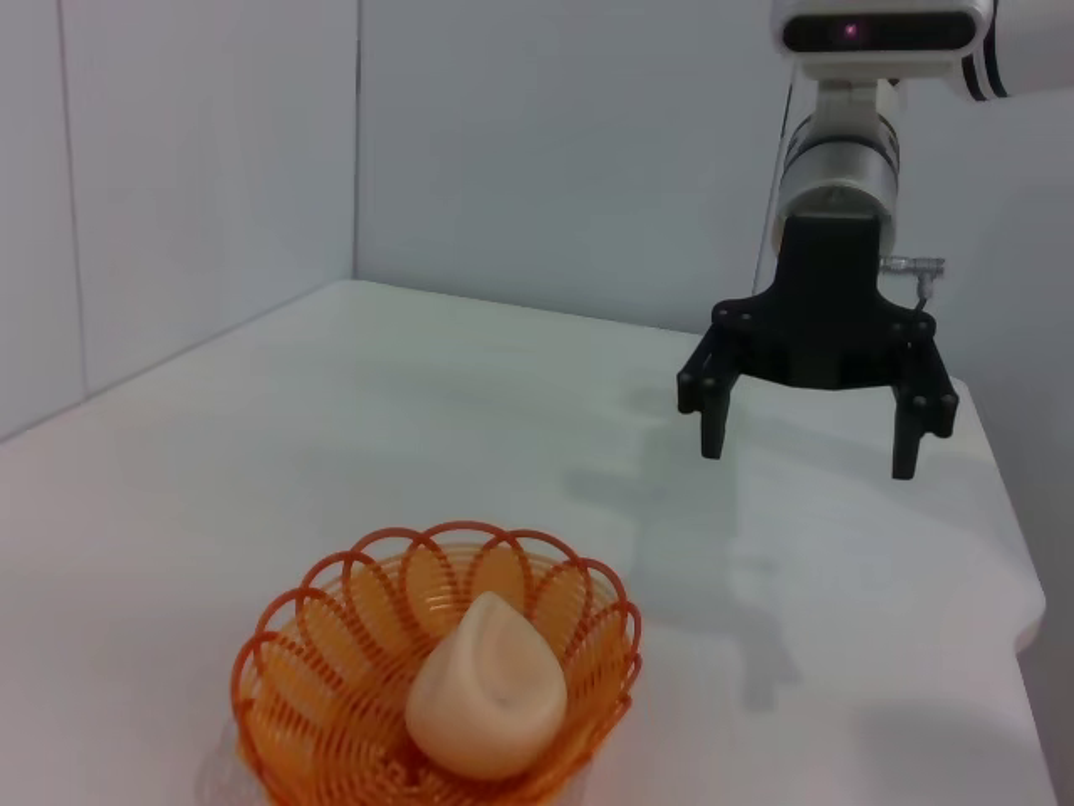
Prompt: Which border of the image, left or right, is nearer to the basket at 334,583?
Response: Left

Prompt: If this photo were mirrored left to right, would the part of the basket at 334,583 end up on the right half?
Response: Yes

